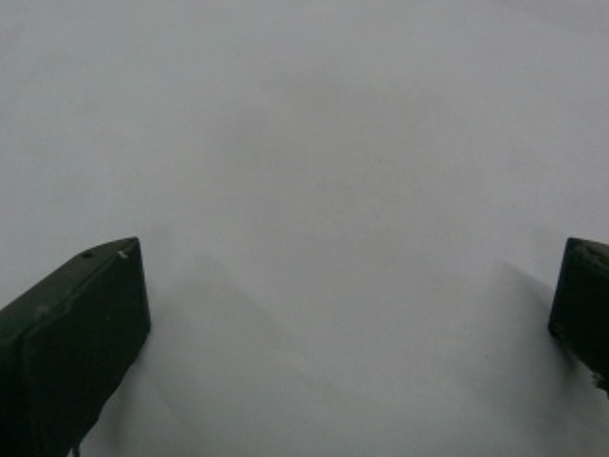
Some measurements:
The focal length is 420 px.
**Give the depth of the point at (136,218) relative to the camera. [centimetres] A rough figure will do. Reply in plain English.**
From the viewpoint of this photo, the point at (136,218) is 11 centimetres away.

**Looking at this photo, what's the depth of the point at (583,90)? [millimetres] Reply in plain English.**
The z-distance from the camera to the point at (583,90) is 126 millimetres.

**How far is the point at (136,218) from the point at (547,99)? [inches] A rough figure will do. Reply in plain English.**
The distance from the point at (136,218) to the point at (547,99) is 5 inches.

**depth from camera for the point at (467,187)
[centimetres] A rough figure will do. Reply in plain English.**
The point at (467,187) sits 11 centimetres from the camera.

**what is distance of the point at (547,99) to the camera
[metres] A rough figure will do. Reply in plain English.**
The point at (547,99) lies at roughly 0.12 metres from the camera.

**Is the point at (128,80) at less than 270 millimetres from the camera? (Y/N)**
Y

